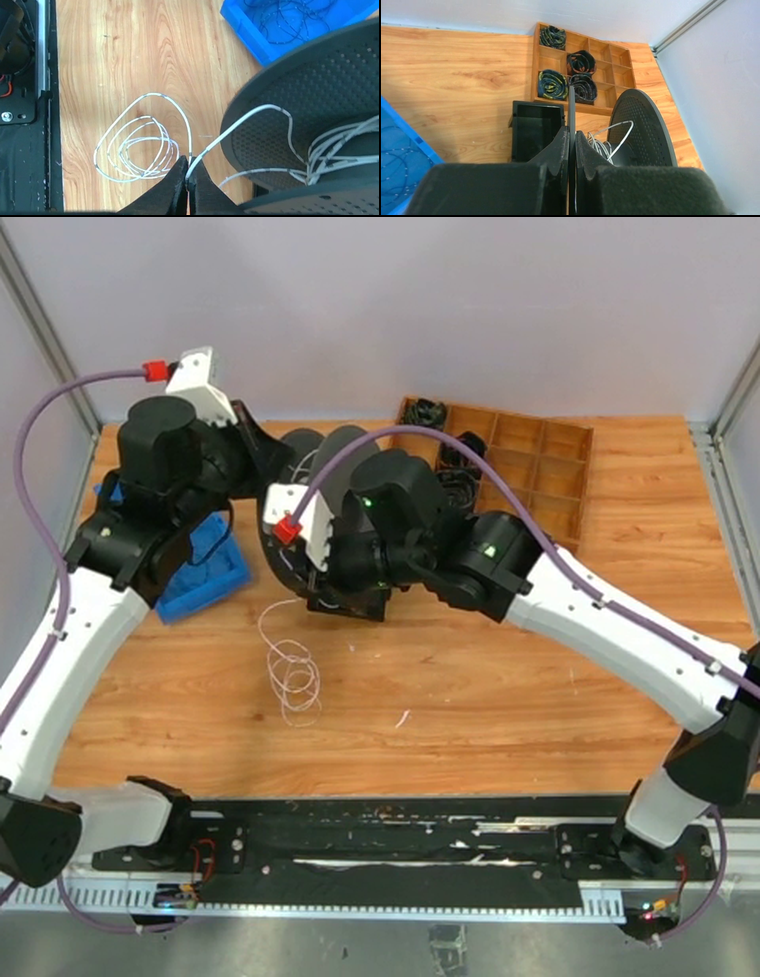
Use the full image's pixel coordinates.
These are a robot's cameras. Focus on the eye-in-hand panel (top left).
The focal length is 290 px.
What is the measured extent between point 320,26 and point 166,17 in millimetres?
271

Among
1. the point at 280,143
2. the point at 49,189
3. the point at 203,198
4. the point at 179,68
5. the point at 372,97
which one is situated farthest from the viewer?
the point at 179,68

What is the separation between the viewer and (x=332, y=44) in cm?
11.1

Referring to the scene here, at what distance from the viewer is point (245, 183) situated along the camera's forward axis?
436mm

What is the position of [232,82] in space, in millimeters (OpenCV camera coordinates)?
(72, -41, 474)

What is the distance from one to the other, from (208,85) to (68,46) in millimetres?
225

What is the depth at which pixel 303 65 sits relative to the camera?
0.397 ft

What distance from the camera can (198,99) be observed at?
0.46 m

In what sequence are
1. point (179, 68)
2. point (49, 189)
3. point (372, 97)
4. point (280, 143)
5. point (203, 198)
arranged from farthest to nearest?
1. point (179, 68)
2. point (49, 189)
3. point (280, 143)
4. point (372, 97)
5. point (203, 198)

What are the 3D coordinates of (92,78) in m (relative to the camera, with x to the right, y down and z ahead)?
(-0.148, -0.043, 0.452)

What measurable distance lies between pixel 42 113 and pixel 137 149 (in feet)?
0.48

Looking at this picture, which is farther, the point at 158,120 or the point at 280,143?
the point at 158,120

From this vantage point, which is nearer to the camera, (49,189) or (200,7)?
(49,189)

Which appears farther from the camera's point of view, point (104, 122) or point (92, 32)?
point (92, 32)

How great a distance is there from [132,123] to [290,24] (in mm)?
319

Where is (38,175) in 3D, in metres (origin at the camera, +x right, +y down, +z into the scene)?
(-0.212, 0.096, 0.410)

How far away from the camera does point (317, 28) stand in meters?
0.51

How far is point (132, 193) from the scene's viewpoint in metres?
0.42

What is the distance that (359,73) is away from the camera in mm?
116

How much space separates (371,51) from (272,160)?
8.7 centimetres

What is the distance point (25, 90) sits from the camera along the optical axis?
0.43 metres

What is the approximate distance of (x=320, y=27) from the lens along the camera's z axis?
19.97 inches
